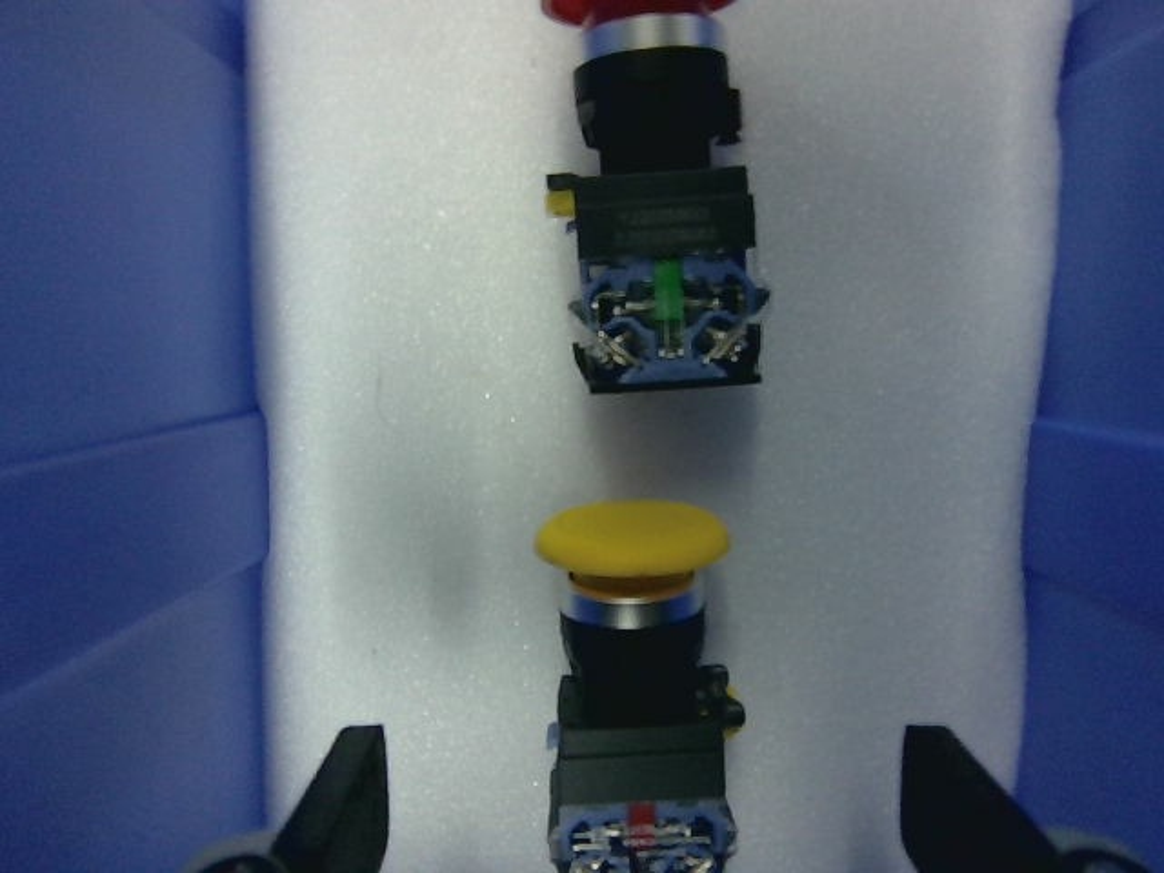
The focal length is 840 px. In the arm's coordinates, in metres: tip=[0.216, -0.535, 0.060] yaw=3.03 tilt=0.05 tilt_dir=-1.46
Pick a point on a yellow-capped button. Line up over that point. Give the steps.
Yellow-capped button: at (621, 537)
Going straight down, the gripper lands at: (652, 742)
Offset right in the picture ≈ -0.005 m
Offset up in the picture ≈ 0.039 m
Picture right, in the arm's axes = (cos(yaw), sin(yaw)) = (cos(3.03), sin(3.03)) = (-0.994, 0.111)
Picture up, in the arm's axes = (-sin(yaw), cos(yaw)) = (-0.111, -0.994)
Move = offset right * picture right + offset up * picture up = -0.005 * (-0.994, 0.111) + 0.039 * (-0.111, -0.994) = (0.001, -0.039) m
Goal = tip + move = (0.216, -0.535) + (0.001, -0.039) = (0.217, -0.574) m
Distance to move = sqrt(0.001^2 + (-0.039)^2) = 0.039 m
Lined up already (within 0.02 m)? 0.039 >= 0.02, so no
